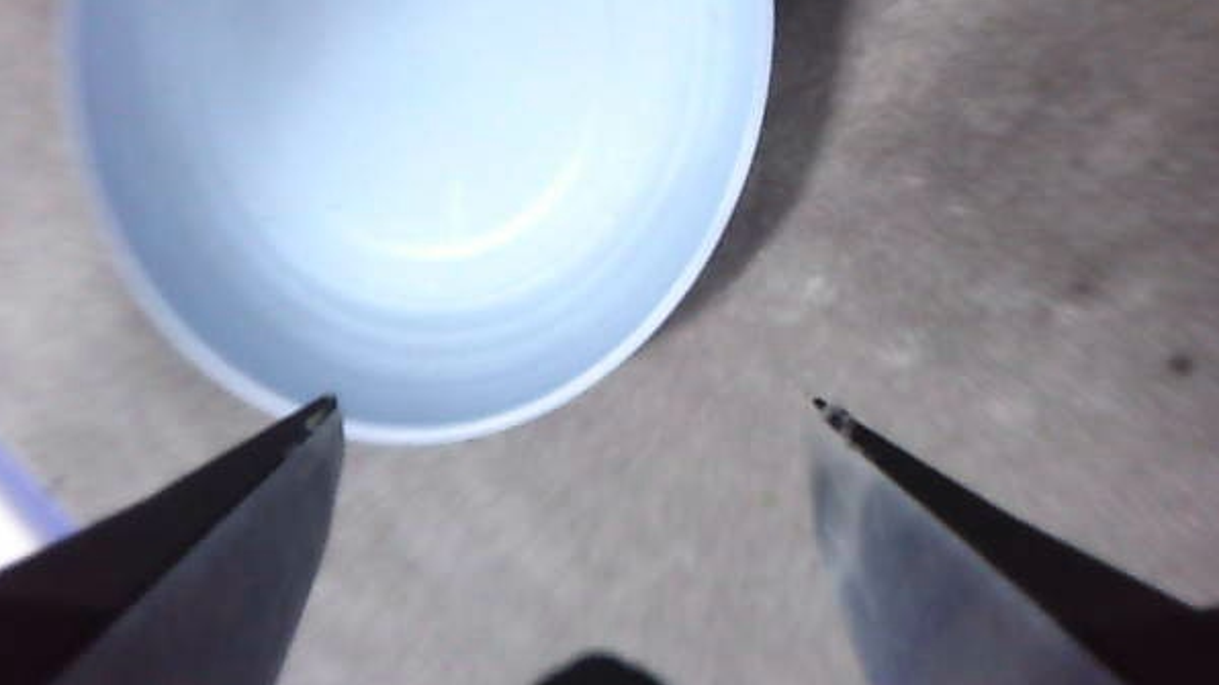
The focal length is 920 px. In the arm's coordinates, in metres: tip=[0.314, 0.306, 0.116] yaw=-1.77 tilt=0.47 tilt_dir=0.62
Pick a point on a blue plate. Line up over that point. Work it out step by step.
Blue plate: pixel (428, 84)
Going straight down, the gripper lands at: (726, 327)
Offset right in the picture ≈ -0.081 m
Offset up in the picture ≈ 0.061 m
Picture right, in the arm's axes = (cos(yaw), sin(yaw)) = (cos(-1.77), sin(-1.77)) = (-0.198, -0.980)
Picture up, in the arm's axes = (-sin(yaw), cos(yaw)) = (0.980, -0.198)
Move = offset right · picture right + offset up · picture up = -0.081 · (-0.198, -0.980) + 0.061 · (0.980, -0.198) = (0.076, 0.067) m
Goal = tip + move = (0.314, 0.306) + (0.076, 0.067) = (0.390, 0.373) m
Distance to move = √(0.076² + 0.067²) = 0.101 m
Lined up before moving (within 0.02 m)? 0.101 ≥ 0.02, so no
